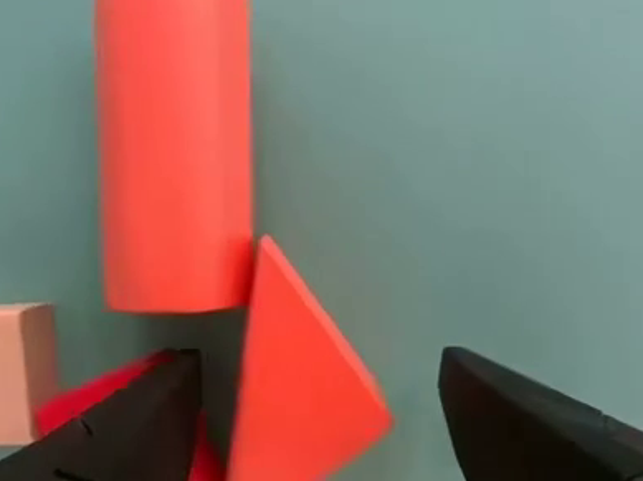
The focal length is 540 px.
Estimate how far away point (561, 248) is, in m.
0.123
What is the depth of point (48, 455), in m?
0.064
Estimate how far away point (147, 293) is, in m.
0.100
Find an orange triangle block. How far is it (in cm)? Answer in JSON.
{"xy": [295, 389], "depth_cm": 10.0}
